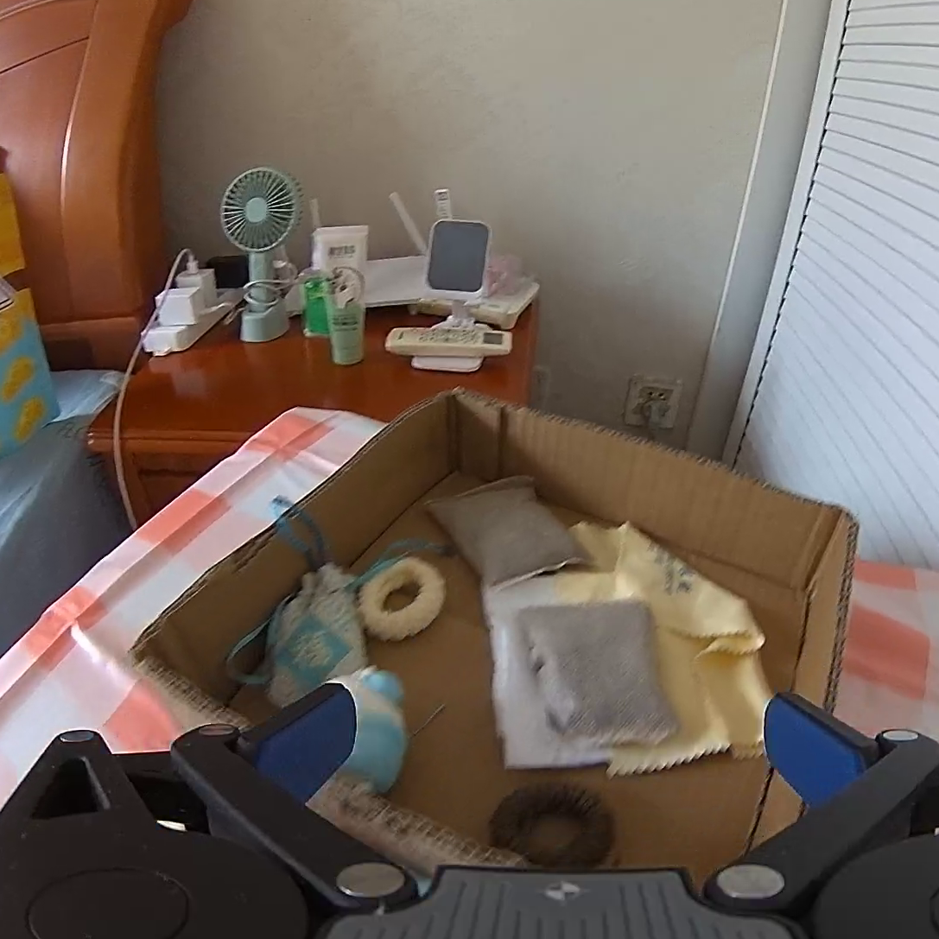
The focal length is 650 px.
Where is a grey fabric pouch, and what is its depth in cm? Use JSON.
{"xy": [591, 652], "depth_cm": 28.5}
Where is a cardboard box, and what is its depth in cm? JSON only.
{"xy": [773, 547], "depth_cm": 36.0}
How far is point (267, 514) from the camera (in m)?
0.39
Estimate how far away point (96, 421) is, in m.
0.55
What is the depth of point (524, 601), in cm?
32.3
